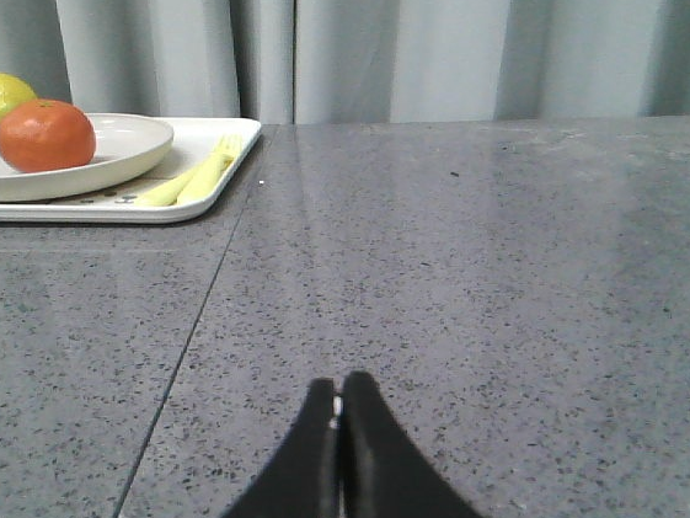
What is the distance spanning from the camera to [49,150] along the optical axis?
1.540 feet

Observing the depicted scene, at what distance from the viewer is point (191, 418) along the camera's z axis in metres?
0.24

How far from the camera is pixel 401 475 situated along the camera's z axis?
7.8 centimetres

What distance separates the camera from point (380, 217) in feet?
1.42

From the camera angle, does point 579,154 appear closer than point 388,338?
No

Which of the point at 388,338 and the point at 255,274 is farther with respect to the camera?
the point at 255,274

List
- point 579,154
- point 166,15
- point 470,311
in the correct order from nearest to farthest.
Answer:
point 470,311, point 579,154, point 166,15

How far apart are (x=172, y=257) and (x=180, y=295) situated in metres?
0.05

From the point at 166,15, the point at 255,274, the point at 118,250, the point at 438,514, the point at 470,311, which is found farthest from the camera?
the point at 166,15

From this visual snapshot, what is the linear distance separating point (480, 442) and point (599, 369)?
7.5 centimetres

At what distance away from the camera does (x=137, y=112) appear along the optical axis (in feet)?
2.37

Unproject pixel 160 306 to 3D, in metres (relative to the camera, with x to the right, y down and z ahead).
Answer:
(-0.098, 0.025, 0.320)

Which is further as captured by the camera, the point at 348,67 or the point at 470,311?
the point at 348,67

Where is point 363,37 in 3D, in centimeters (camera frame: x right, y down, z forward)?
(2.1, -24.8, 68.1)

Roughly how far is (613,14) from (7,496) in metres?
0.70

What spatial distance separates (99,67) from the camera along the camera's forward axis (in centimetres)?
67.4

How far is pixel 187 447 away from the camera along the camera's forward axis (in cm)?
22.8

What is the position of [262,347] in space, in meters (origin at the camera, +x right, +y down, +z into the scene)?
(-0.039, 0.042, 0.286)

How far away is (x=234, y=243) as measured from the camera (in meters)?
0.39

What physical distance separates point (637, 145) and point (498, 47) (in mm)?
183

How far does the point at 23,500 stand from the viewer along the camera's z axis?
20.6 cm

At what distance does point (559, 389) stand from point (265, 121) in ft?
1.73

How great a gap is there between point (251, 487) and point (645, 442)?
199mm
